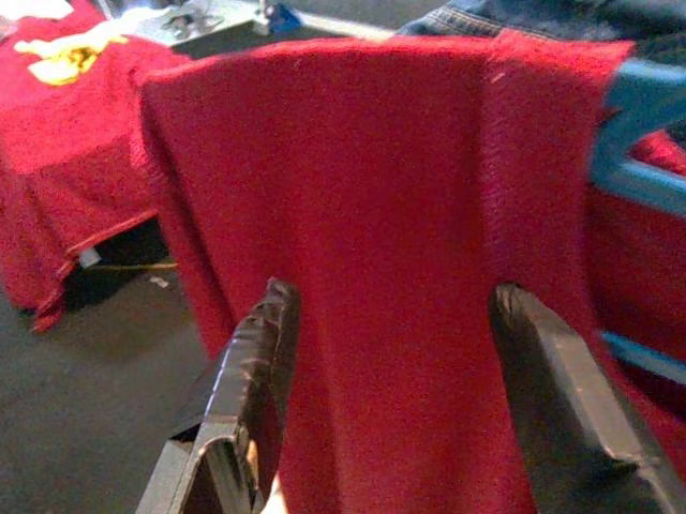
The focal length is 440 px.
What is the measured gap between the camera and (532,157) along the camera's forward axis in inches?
3.66

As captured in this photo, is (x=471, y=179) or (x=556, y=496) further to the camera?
(x=471, y=179)

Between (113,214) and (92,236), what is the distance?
68mm

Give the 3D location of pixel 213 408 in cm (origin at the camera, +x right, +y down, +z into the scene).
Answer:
(-2.0, 2.3, 6.6)

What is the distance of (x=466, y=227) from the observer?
0.352ft

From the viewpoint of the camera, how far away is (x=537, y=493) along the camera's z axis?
2.92 inches

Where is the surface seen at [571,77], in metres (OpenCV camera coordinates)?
(0.044, -0.035, 0.084)

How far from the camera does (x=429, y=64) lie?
0.314ft

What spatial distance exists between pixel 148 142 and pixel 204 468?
125mm

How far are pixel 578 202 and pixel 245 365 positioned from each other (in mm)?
76

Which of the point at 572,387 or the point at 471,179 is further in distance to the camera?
the point at 471,179

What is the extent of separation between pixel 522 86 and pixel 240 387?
0.08 m

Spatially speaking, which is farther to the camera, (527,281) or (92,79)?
(92,79)

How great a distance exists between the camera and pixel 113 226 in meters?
1.06

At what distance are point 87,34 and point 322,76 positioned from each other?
1344mm

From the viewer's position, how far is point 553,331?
0.260 ft

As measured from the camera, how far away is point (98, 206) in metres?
1.03

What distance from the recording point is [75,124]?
1013 mm

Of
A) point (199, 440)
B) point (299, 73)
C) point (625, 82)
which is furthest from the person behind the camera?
point (299, 73)

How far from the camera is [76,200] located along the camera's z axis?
3.291 ft

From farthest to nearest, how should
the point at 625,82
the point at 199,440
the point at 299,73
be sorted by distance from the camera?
1. the point at 299,73
2. the point at 625,82
3. the point at 199,440

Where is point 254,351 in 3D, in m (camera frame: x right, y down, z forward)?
(-0.016, 0.016, 0.075)

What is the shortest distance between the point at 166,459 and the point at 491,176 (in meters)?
0.08
